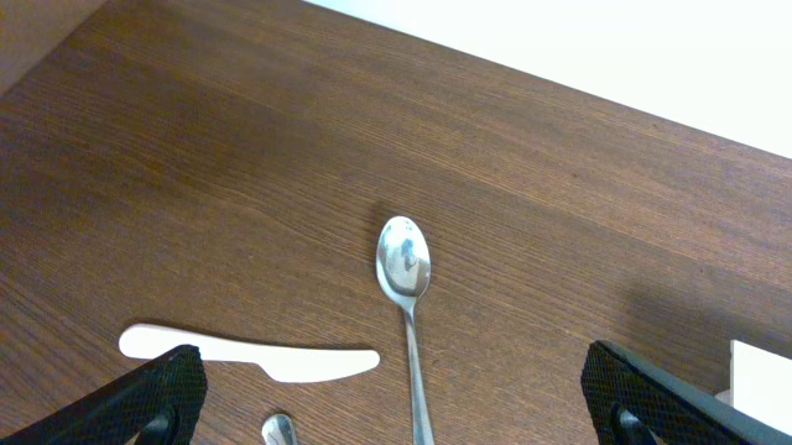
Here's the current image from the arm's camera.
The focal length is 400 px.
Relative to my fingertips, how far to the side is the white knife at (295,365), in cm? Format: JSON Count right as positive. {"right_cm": -7.0}
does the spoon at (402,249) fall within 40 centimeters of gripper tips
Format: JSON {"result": true}
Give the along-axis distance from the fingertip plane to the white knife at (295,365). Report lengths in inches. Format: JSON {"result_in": 5.3}
